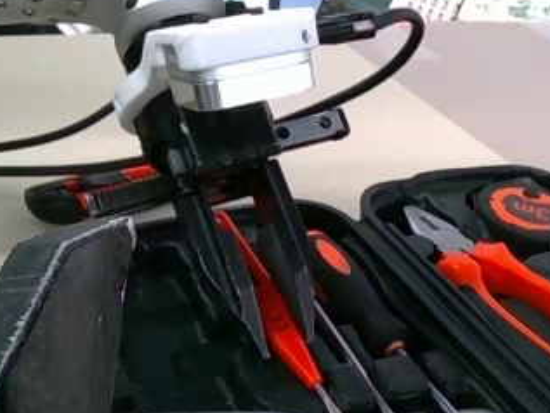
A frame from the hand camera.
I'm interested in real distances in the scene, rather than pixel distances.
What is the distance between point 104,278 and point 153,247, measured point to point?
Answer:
~234 mm
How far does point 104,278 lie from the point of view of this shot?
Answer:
~91 mm
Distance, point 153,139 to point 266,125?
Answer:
~46 mm
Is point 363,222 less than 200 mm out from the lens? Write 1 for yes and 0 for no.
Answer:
0
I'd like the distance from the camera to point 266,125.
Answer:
~270 mm
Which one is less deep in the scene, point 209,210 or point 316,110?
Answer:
Point 209,210
